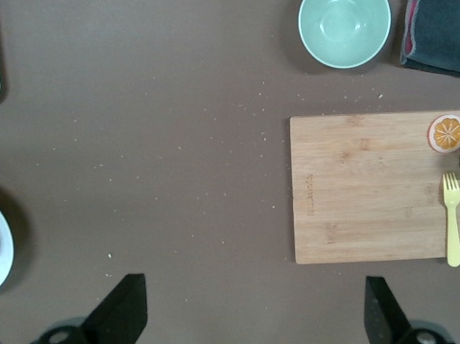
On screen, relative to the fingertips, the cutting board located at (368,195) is higher.
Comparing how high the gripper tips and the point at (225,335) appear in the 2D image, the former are higher.
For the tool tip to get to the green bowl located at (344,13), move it 9.8 centimetres to the right, 20.6 centimetres up and 37.3 centimetres forward.
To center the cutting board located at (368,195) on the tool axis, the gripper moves 14.5 centimetres to the right and 5.8 centimetres down.
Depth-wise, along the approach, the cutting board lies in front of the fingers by 40.4 centimetres.
